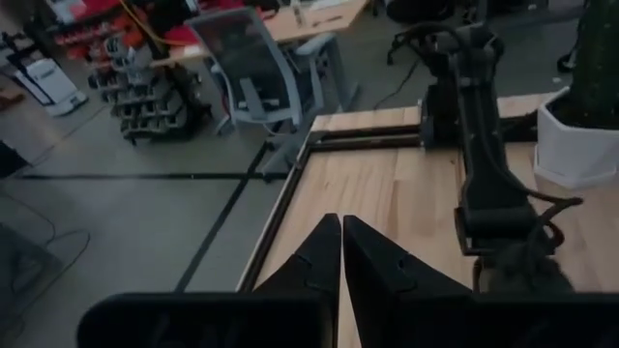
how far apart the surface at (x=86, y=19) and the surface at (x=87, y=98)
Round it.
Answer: about 3.4 m
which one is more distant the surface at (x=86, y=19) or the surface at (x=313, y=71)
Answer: the surface at (x=86, y=19)
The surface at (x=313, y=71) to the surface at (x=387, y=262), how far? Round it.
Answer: about 1.9 m
